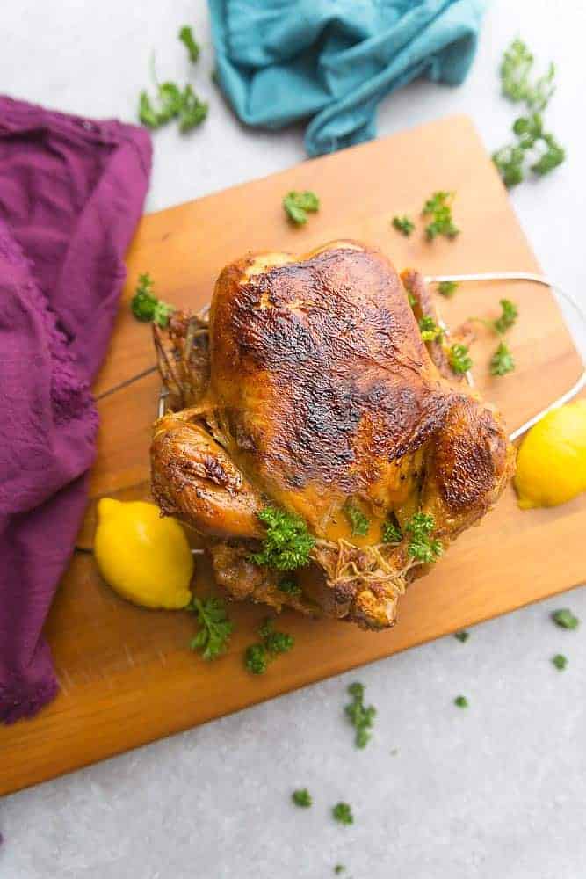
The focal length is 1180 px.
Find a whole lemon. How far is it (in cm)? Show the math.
Pixel: (143, 554)
Opposite edges: (101, 499), (184, 606)
Size in pixels = √((184 − 101)² + (606 − 499)²) = 135 px
True size ≈ 8.0 cm
Distance = focal length × true size ÷ size in pixels = 1180 × 8.0 ÷ 135 = 69.9 cm
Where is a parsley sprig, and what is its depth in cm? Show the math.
Pixel: (531, 123)
Opposite edges: (521, 40), (523, 177)
Size in pixels = √((523 − 521)² + (177 − 40)²) = 137 px
True size ≈ 9.8 cm
Distance = focal length × true size ÷ size in pixels = 1180 × 9.8 ÷ 137 = 84.4 cm
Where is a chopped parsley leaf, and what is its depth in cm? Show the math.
Pixel: (359, 715)
Opposite edges: (356, 681), (365, 747)
Size in pixels = √((365 − 356)² + (747 − 681)²) = 67 px
True size ≈ 4.4 cm
Distance = focal length × true size ÷ size in pixels = 1180 × 4.4 ÷ 67 = 77.5 cm
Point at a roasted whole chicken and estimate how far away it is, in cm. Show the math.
Pixel: (322, 433)
Opposite edges: (254, 257), (394, 621)
Size in pixels = √((394 − 254)² + (621 − 257)²) = 390 px
True size ≈ 20.5 cm
Distance = focal length × true size ÷ size in pixels = 1180 × 20.5 ÷ 390 = 62.0 cm
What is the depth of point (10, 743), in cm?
70.7
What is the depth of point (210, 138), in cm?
84.5
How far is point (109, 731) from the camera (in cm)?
70.8
